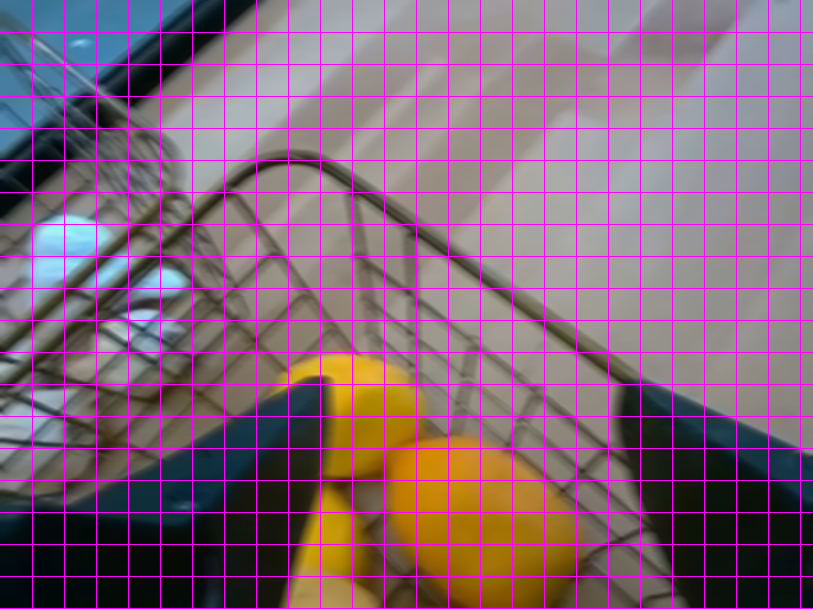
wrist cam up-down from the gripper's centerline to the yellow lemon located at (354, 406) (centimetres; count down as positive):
5.2
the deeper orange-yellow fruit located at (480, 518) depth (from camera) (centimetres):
19.2
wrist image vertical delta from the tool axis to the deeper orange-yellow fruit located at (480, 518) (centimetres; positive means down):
7.9
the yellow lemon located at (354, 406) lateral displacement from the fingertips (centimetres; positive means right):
-3.1
